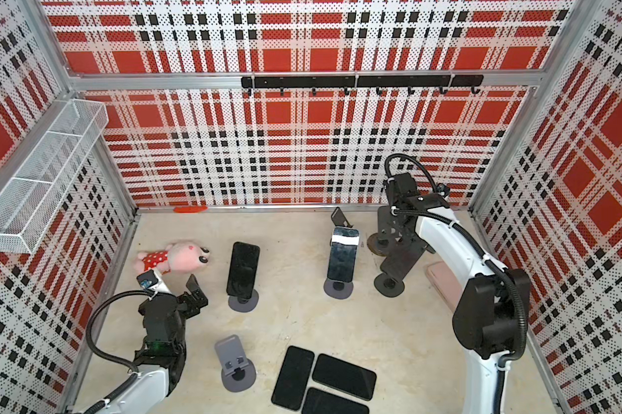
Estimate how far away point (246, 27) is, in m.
0.83
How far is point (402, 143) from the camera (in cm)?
110.1
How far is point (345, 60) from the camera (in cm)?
89.3
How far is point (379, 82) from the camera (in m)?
0.89
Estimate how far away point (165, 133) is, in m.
1.06
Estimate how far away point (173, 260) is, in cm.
101.2
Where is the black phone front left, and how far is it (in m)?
(295, 367), 0.883 m
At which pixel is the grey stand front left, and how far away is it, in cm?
(238, 375), 87.4 cm
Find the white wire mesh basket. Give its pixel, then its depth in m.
(16, 221), 0.693 m
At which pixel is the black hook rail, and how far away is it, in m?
(377, 82), 0.887 m
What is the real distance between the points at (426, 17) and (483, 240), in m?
0.72
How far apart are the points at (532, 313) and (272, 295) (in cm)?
71.4
